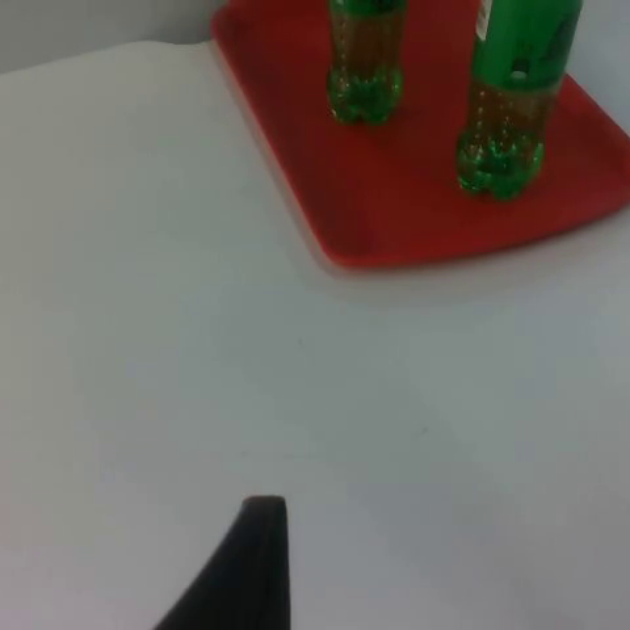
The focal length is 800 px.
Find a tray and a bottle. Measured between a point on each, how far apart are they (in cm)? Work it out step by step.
Tray: at (385, 204), depth ≈ 58.2 cm
Bottle: at (524, 36), depth ≈ 48.4 cm
Difference in the image plane ≈ 11.2 cm
Depth difference = 58.2 - 48.4 = 9.8 cm
Straight-line distance = √(difference in the image plane² + depth difference²) = √(11.2² + 9.8²) = 14.9 cm
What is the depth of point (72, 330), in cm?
51.1
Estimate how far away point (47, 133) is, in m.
0.64
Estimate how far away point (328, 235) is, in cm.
55.4
